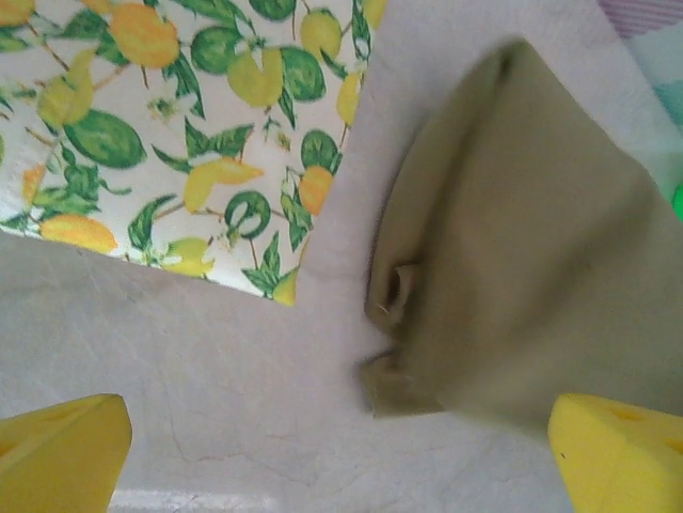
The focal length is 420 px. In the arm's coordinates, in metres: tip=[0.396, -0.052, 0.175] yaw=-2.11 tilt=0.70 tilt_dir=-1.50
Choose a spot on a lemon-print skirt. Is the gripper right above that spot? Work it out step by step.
Lemon-print skirt: at (174, 130)
Spot straight below the gripper: (170, 308)
Offset right in the image ≈ -0.012 m
Offset up in the image ≈ 0.076 m
Image right, in the arm's axes = (cos(yaw), sin(yaw)) = (cos(-2.11), sin(-2.11)) = (-0.513, -0.858)
Image up, in the arm's axes = (-sin(yaw), cos(yaw)) = (0.858, -0.513)
Move = offset right * image right + offset up * image up = -0.012 * (-0.513, -0.858) + 0.076 * (0.858, -0.513) = (0.071, -0.029) m
Goal = tip + move = (0.396, -0.052) + (0.071, -0.029) = (0.467, -0.081) m
Distance to move = sqrt(0.071^2 + (-0.029)^2) = 0.077 m
Lined up (within 0.02 m)? 0.077 >= 0.02, so no
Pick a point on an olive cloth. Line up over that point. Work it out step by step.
Olive cloth: at (527, 275)
Spot straight below the gripper: (170, 308)
Offset right in the image ≈ 0.201 m
Offset up in the image ≈ 0.009 m
Image right, in the arm's axes = (cos(yaw), sin(yaw)) = (cos(-2.11), sin(-2.11)) = (-0.513, -0.858)
Image up, in the arm's axes = (-sin(yaw), cos(yaw)) = (0.858, -0.513)
Move = offset right * image right + offset up * image up = 0.201 * (-0.513, -0.858) + 0.009 * (0.858, -0.513) = (-0.095, -0.177) m
Goal = tip + move = (0.396, -0.052) + (-0.095, -0.177) = (0.301, -0.229) m
Distance to move = sqrt((-0.095)^2 + (-0.177)^2) = 0.201 m
Already lined up (within 0.02 m)? 0.201 >= 0.02, so no
